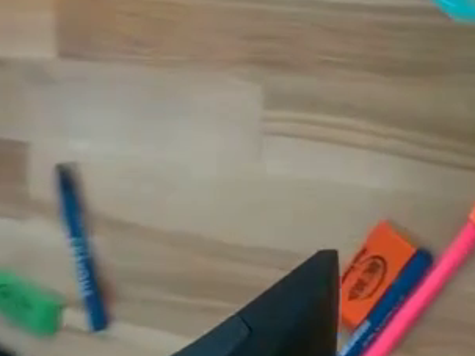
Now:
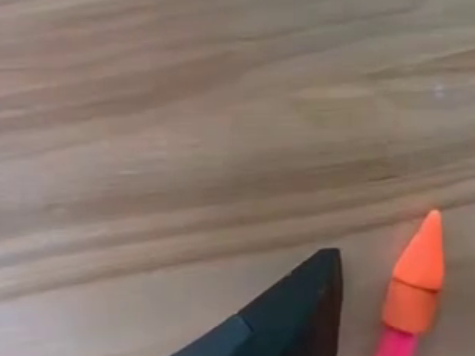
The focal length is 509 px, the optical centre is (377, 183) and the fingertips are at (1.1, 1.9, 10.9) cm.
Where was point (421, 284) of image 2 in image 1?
out of view
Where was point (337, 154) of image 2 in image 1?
out of view
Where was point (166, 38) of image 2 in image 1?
[420, 46]
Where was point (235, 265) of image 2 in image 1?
[413, 164]
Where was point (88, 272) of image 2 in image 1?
[356, 142]
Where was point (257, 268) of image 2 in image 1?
[422, 169]
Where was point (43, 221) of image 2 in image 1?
[345, 112]
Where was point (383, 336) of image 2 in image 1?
[465, 225]
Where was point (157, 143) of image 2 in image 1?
[402, 94]
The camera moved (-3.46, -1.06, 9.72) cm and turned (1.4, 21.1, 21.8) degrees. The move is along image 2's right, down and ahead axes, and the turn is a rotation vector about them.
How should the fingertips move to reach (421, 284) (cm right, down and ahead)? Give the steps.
Match in image 1: out of view, so can't triangulate
Estimated depth ~ 10.6 cm
Right of the camera = (x - centre x) * depth / focal length = (421 - 377) * 10.6 / 509 = 0.9 cm
Down from the camera = (y - centre y) * depth / focal length = (284 - 183) * 10.6 / 509 = 2.1 cm
Offset = (right, down, depth) - fingertips = (0.9, 2.1, 10.6) - (1.1, 1.9, 10.9) = (-0.2, 0.2, -0.3) cm
Would the fingertips close on that exact spot? yes
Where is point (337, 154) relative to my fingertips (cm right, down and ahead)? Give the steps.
Match in image 1: out of view, so can't triangulate
Estimated depth ~ 10.5 cm
Right of the camera = (x - centre x) * depth / focal length = (337 - 377) * 10.5 / 509 = -0.8 cm
Down from the camera = (y - centre y) * depth / focal length = (154 - 183) * 10.5 / 509 = -0.6 cm
Offset = (right, down, depth) - fingertips = (-0.8, -0.6, 10.5) - (1.1, 1.9, 10.9) = (-1.9, -2.5, -0.4) cm
Would the fingertips close on that exact spot? no
